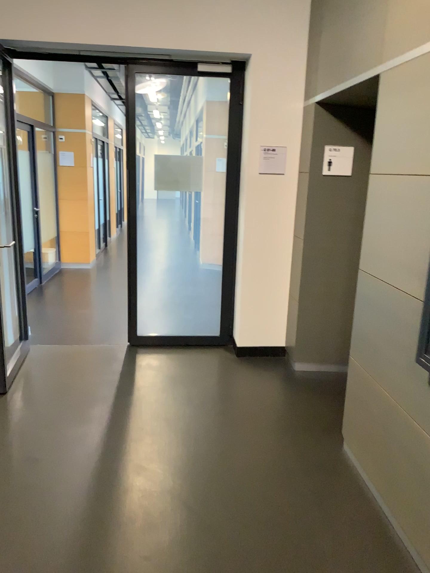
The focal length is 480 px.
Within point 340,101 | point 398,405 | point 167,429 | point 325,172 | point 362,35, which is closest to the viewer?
point 398,405

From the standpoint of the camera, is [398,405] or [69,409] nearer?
[398,405]

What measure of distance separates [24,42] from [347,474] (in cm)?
361

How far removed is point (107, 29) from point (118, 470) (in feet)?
10.0

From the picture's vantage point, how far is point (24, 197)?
3.89 meters

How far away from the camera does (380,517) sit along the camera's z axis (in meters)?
2.26

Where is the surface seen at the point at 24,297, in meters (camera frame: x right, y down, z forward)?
(-1.91, 0.18, 4.80)

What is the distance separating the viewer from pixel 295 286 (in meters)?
3.96

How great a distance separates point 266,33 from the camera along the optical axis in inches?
143

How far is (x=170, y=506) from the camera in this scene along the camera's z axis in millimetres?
2295

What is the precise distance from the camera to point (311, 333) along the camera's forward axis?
3.85 m

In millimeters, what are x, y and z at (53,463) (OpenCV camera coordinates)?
(-868, 992, 2582)

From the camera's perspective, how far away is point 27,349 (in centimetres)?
399

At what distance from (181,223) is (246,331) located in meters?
1.11

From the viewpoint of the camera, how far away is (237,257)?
408cm

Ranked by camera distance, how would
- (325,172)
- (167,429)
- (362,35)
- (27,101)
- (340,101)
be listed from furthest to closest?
(27,101), (325,172), (340,101), (167,429), (362,35)

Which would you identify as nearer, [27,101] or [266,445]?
[266,445]

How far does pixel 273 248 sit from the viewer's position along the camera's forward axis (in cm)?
397

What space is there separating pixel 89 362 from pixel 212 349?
1.09 metres

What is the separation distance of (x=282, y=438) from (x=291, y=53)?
2824 millimetres

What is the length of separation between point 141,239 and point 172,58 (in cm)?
149

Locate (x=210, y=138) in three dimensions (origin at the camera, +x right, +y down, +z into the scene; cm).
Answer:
(-3, -119, 403)

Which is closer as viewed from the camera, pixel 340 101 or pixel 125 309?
pixel 340 101
